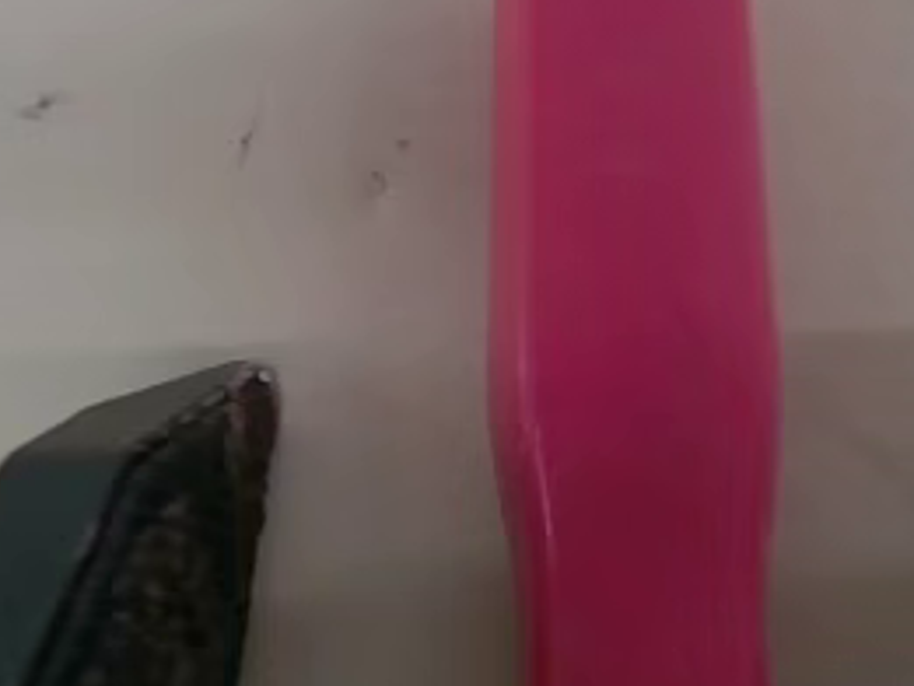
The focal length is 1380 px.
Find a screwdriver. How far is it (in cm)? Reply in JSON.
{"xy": [635, 327], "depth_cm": 9.1}
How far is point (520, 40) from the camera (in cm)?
10.2
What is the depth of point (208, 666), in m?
0.086
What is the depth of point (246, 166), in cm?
11.5
